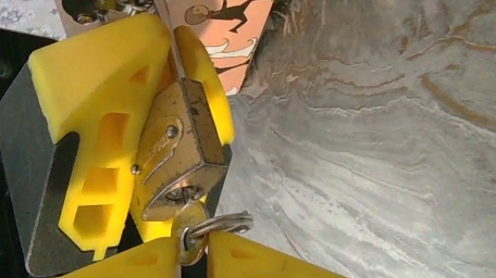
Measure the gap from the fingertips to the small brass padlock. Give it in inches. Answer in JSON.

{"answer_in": 1.0}

